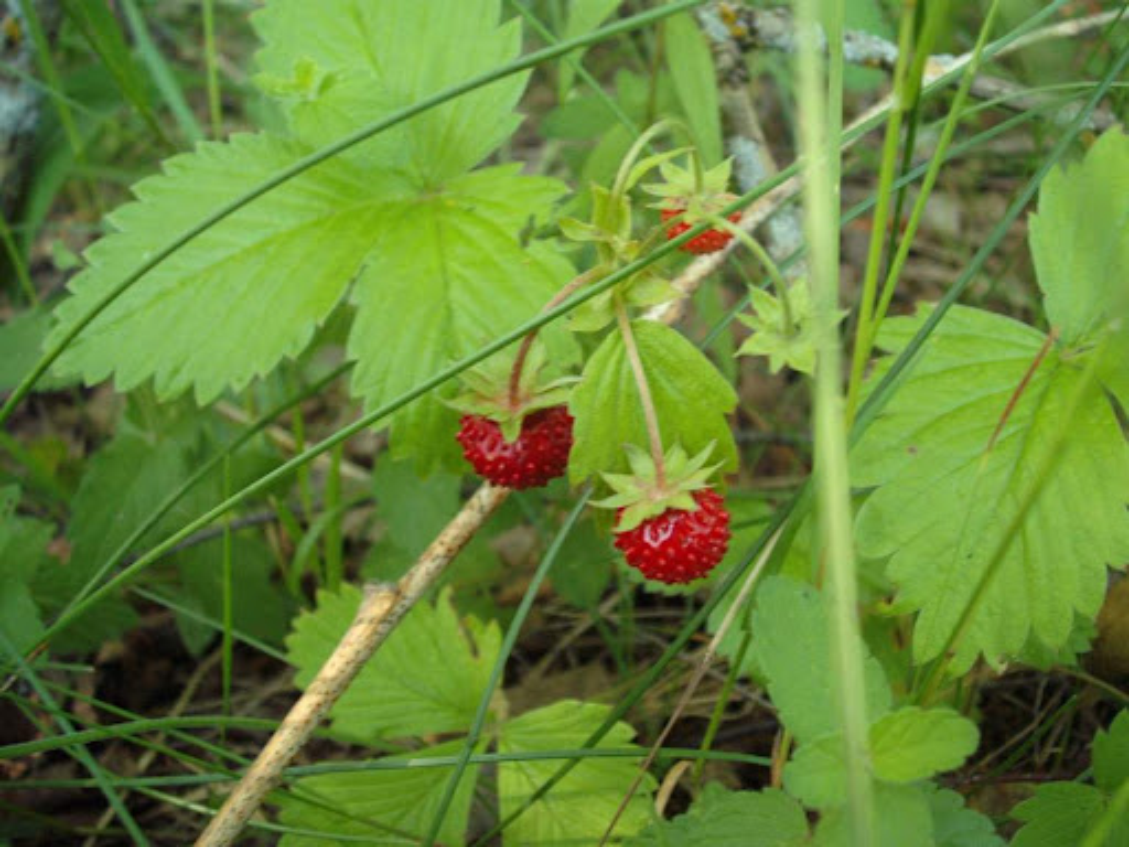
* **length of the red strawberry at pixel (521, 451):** 1.2 centimeters
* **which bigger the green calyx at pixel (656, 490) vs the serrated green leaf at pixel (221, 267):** the serrated green leaf
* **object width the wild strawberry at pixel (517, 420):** 1.2 centimeters
